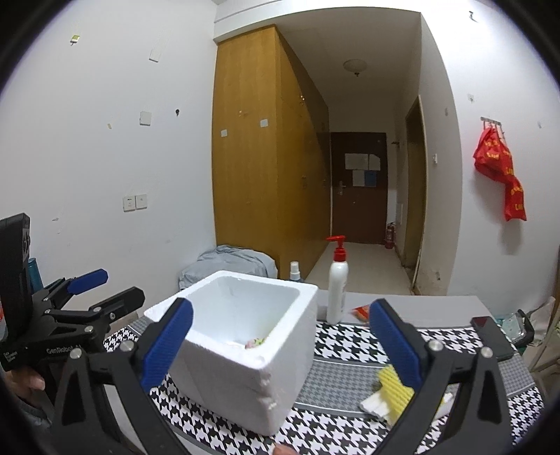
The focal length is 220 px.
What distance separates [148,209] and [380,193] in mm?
3574

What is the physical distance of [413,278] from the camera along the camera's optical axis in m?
2.14

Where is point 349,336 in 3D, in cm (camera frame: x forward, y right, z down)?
(40.5, 14.7, 20.9)

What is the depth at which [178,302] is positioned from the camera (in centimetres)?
10.1

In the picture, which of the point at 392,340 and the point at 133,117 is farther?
the point at 133,117

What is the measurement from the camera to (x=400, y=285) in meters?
2.12

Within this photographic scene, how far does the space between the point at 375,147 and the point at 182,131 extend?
3268 mm

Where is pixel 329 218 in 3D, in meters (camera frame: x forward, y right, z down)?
(3.853, 0.905, -0.369)

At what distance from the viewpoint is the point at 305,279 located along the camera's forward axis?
7.978 ft

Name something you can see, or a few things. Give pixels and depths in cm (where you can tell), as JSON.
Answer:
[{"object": "white foam box", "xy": [245, 354], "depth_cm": 17.0}, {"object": "small spray bottle", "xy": [295, 271], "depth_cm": 50.1}, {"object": "yellow foam net", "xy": [394, 387]}, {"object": "dark phone", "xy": [492, 336]}, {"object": "red packet", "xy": [362, 312], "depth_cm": 46.1}]

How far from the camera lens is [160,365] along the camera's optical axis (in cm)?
6.9

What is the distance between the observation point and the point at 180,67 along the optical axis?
1.10m

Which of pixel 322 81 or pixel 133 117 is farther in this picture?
pixel 322 81

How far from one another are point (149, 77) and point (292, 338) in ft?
5.27

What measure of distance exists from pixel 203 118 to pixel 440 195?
201.2cm

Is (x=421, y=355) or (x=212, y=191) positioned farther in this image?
(x=212, y=191)

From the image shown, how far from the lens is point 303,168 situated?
210.8cm

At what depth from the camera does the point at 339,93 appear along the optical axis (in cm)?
280.8
